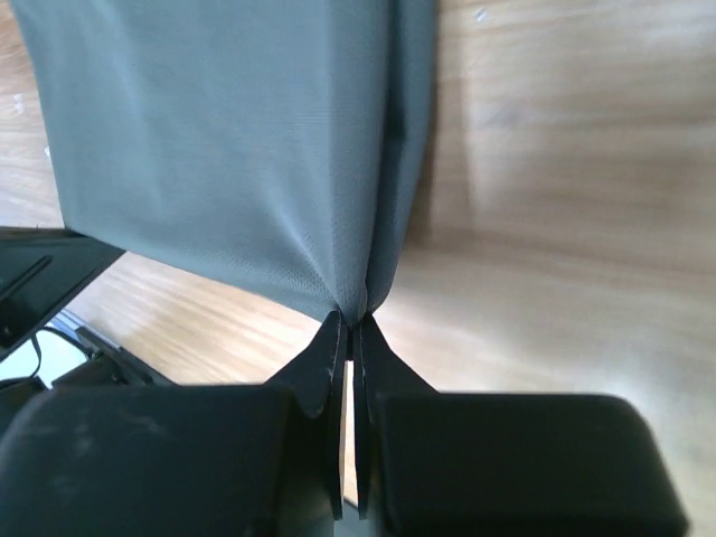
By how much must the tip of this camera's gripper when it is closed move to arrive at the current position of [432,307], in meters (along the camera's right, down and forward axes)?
(0.029, -0.004, 0.007)

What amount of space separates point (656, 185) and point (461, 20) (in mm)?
58

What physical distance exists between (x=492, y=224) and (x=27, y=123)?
38.2 cm

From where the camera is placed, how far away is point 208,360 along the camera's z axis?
0.333 metres

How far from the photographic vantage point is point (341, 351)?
104 mm

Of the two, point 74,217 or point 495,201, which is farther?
point 74,217

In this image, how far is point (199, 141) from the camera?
176mm

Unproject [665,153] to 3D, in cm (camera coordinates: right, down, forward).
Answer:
(6.4, -2.4, 9.1)

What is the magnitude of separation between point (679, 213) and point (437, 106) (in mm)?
63

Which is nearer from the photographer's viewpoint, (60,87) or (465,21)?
(465,21)

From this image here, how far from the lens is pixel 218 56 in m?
0.153

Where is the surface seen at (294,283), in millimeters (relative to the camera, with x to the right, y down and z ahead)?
(-23, 6, 159)

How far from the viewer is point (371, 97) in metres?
0.120

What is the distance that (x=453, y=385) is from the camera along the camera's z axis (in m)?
0.168

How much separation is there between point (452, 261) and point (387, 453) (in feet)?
0.366

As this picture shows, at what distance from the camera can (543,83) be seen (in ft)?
0.325

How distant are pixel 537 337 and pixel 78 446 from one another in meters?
0.126

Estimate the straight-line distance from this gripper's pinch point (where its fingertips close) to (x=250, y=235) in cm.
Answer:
5.5

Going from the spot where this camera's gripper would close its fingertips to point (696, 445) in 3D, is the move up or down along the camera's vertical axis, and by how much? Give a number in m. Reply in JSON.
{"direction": "down", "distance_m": 0.030}

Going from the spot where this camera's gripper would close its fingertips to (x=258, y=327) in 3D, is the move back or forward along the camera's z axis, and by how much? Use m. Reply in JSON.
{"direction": "forward", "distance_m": 0.101}

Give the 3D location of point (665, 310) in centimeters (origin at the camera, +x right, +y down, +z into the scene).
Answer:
(7.5, 1.0, 10.6)

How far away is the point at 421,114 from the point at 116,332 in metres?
0.475

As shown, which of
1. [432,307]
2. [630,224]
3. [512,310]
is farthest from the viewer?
[432,307]

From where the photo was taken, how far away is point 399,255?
0.145m

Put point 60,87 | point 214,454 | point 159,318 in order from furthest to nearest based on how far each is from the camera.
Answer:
1. point 159,318
2. point 60,87
3. point 214,454

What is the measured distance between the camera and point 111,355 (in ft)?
1.667
